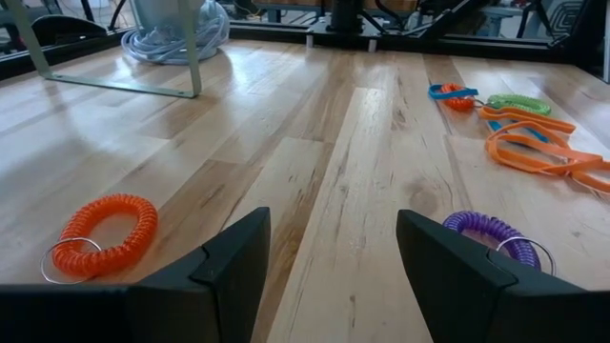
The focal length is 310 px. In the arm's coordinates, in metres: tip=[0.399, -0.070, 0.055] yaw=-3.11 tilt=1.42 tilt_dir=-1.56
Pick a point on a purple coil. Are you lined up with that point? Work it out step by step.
Purple coil: at (464, 219)
Spot straight below the gripper: (320, 311)
Gap right in the image ≈ 0.079 m
Gap up in the image ≈ 0.049 m
Image right, in the arm's axes = (cos(yaw), sin(yaw)) = (cos(-3.11), sin(-3.11)) = (-1.000, -0.032)
Image up, in the arm's axes = (-sin(yaw), cos(yaw)) = (0.032, -1.000)
Move = gap right × image right + gap up × image up = 0.079 × (-1.000, -0.032) + 0.049 × (0.032, -1.000) = (-0.077, -0.052) m
New position = tip + move = (0.399, -0.070) + (-0.077, -0.052) = (0.322, -0.122) m
Distance to move = √((-0.077)² + (-0.052)²) = 0.093 m
Lined up (within 0.02 m)? 0.093 ≥ 0.02, so no
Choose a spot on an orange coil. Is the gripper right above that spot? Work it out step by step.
Orange coil: at (88, 265)
Spot straight below the gripper: (320, 311)
Gap right in the image ≈ -0.107 m
Gap up in the image ≈ 0.015 m
Image right, in the arm's axes = (cos(yaw), sin(yaw)) = (cos(-3.11), sin(-3.11)) = (-1.000, -0.032)
Image up, in the arm's axes = (-sin(yaw), cos(yaw)) = (0.032, -1.000)
Move = gap right × image right + gap up × image up = -0.107 × (-1.000, -0.032) + 0.015 × (0.032, -1.000) = (0.107, -0.012) m
New position = tip + move = (0.399, -0.070) + (0.107, -0.012) = (0.506, -0.082) m
Distance to move = √(0.107² + (-0.012)²) = 0.108 m
Lined up (within 0.02 m)? 0.108 ≥ 0.02, so no
